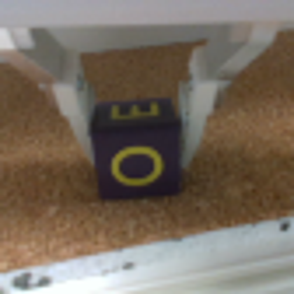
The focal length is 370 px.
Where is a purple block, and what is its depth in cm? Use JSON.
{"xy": [134, 145], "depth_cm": 15.6}
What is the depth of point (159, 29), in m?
0.434
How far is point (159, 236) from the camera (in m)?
0.140
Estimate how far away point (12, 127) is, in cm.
24.2
